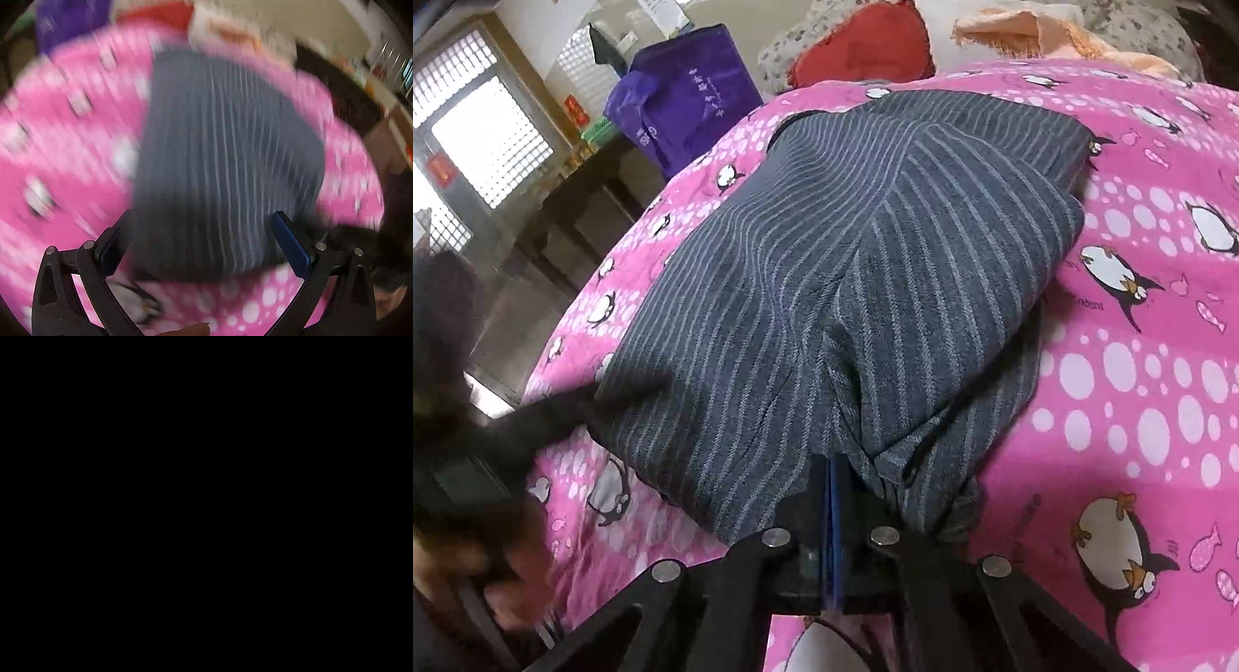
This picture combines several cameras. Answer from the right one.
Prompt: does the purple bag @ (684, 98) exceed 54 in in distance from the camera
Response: nope

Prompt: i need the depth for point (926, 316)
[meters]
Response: 0.115 m

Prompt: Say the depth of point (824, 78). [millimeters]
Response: 733 mm

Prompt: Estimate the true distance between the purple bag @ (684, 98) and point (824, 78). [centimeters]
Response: 35.9 cm

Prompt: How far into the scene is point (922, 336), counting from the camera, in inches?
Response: 4.5 in

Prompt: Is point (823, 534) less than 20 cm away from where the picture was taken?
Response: yep

